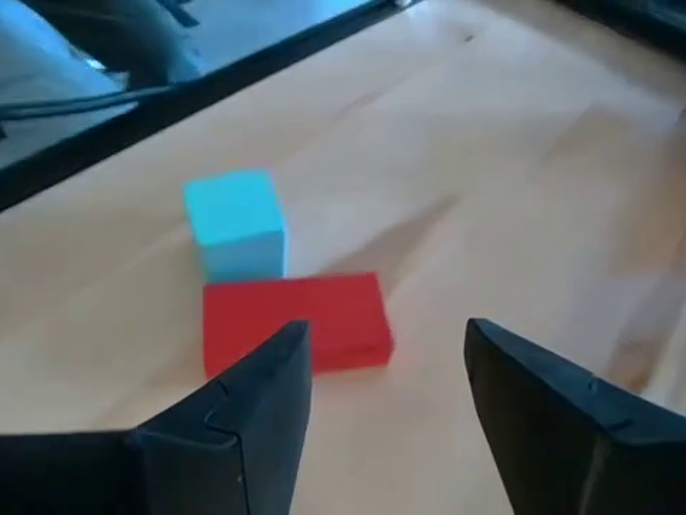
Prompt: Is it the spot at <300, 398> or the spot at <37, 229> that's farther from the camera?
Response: The spot at <37, 229>, by depth.

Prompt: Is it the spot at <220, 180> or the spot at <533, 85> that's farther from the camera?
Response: The spot at <533, 85>, by depth.

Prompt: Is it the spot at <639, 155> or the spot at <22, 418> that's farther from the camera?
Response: The spot at <639, 155>, by depth.

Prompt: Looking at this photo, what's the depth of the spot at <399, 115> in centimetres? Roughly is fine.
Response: The camera is 25 cm from the spot at <399, 115>.

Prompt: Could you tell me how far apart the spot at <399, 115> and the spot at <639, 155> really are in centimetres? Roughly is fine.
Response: My estimate is 14 cm.

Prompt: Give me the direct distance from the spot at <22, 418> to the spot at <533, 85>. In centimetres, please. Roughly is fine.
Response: Approximately 30 cm.

